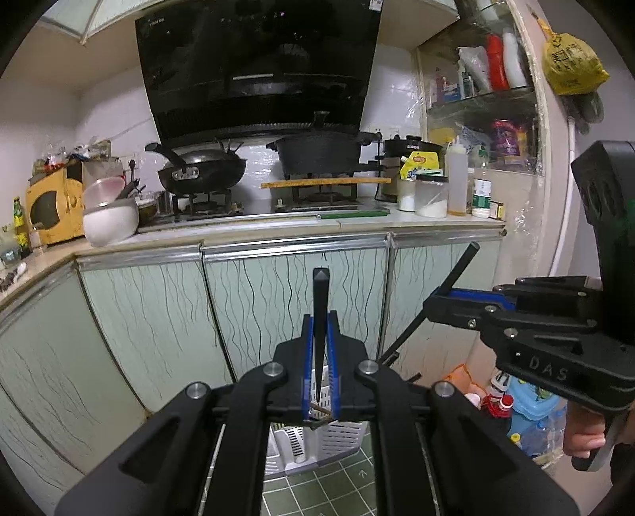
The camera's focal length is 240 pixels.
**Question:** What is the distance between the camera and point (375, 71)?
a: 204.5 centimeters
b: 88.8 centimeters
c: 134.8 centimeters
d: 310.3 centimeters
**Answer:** b

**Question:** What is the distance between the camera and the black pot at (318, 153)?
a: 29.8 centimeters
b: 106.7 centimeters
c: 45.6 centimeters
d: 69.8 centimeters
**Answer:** d

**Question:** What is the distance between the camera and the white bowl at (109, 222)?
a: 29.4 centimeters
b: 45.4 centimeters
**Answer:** b

